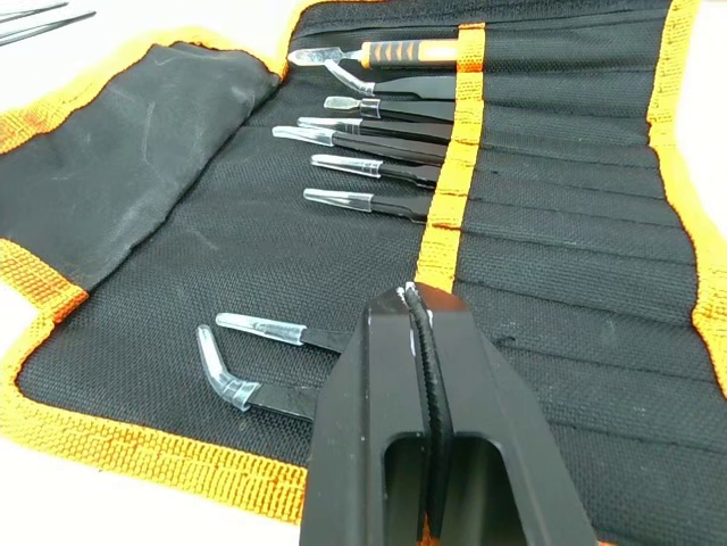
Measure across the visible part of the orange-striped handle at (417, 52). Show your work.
Actual span ≈ 3.9 cm
Endpoints: (362, 54), (457, 52)
Span in pixels = √((457 - 362)² + (54 - 52)²) = 95 px
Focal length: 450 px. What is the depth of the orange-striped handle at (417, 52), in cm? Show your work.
Depth = focal length · actual span / span in pixels = 450 · 3.9 / 95 = 18.5 cm
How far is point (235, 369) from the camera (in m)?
0.106
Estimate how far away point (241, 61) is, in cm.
19.4
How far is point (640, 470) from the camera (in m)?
0.084
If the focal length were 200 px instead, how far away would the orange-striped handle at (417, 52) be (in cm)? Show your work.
Depth = focal length · actual span / span in pixels = 200 · 3.9 / 95 = 8.2 cm
